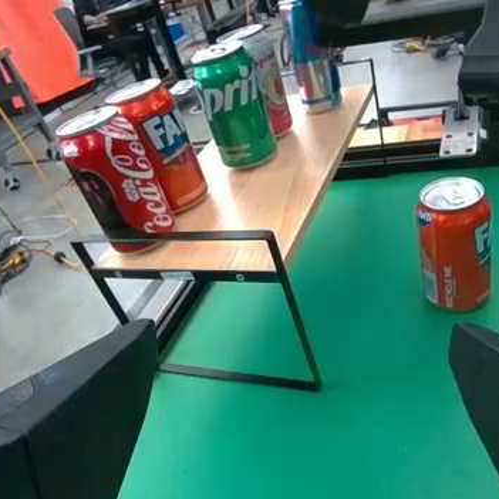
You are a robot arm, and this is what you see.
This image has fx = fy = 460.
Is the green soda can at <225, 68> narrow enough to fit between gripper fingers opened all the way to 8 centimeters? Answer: Yes.
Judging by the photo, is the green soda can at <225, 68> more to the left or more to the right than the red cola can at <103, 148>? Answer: Right.
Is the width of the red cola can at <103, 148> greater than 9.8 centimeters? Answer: No.
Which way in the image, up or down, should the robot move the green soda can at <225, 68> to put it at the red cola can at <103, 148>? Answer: Down.
